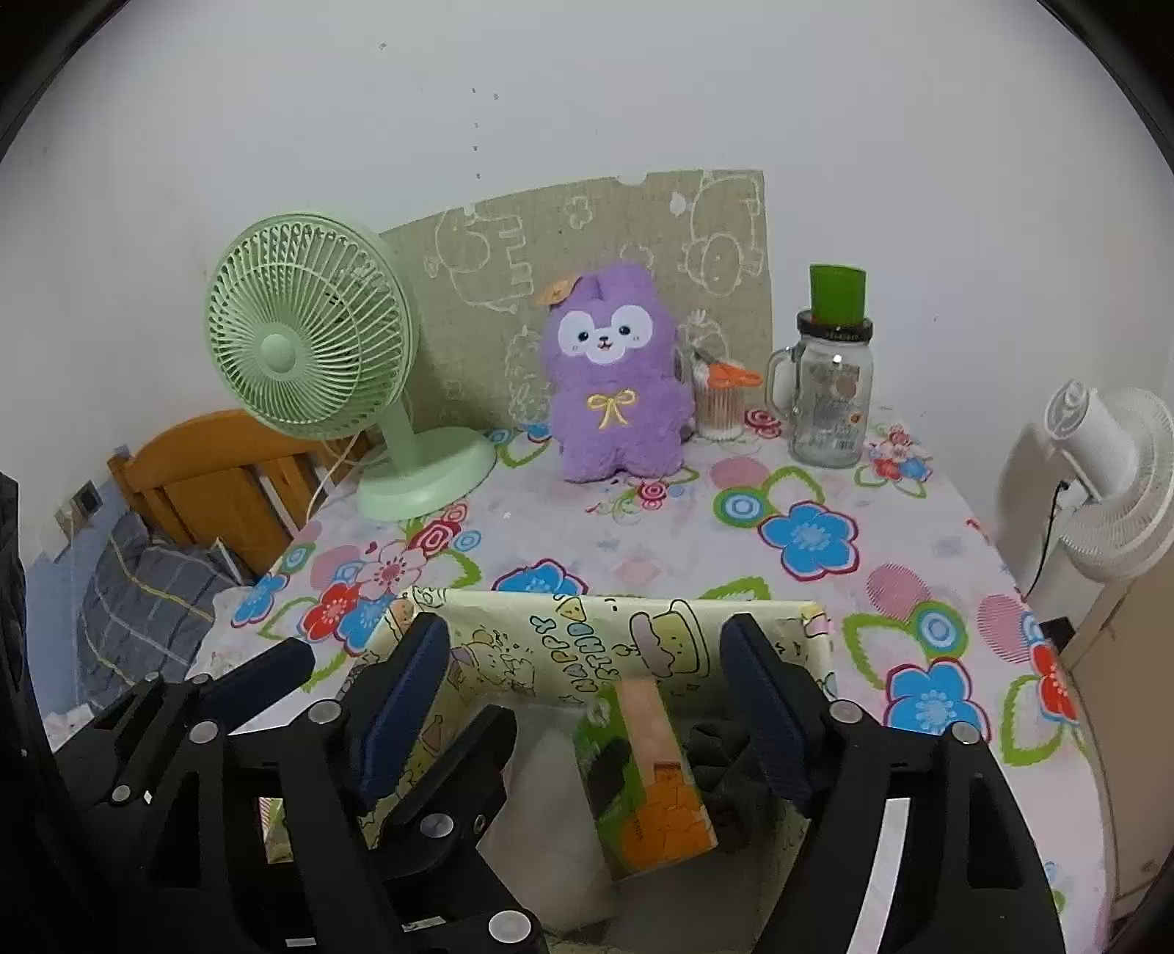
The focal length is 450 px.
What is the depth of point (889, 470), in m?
0.368
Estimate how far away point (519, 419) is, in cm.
56.5
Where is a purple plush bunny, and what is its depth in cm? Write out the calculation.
Position in the image: (621, 409)
Edge pixels: (550, 379), (672, 365)
Apparent size = √((672 - 550)² + (379 - 365)²) = 123 px
Physical size ≈ 11.7 cm
Depth = focal length × physical size / apparent size = 450 × 11.7 / 123 = 42.8 cm
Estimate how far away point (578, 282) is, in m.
0.425
